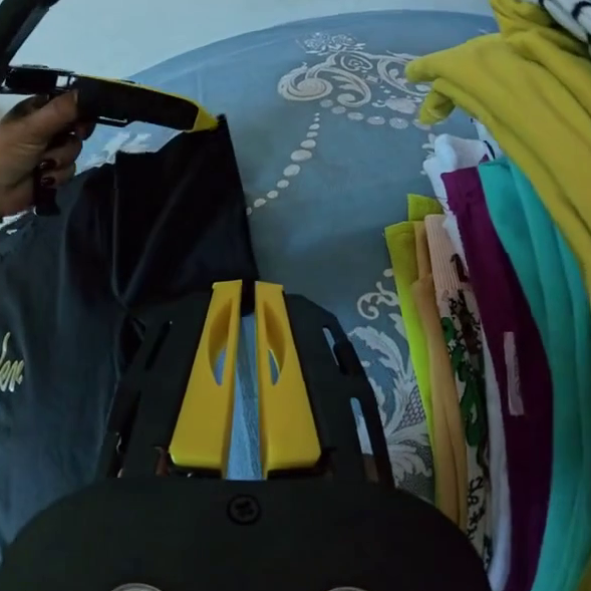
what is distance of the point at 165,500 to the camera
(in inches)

About 1.6 in.

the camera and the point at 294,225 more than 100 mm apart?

yes

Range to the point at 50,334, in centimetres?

23.5 cm, roughly.

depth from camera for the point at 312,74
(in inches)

That's 13.8 in.

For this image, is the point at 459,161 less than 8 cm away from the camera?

no

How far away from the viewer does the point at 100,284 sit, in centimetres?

Depth: 24.0 cm.

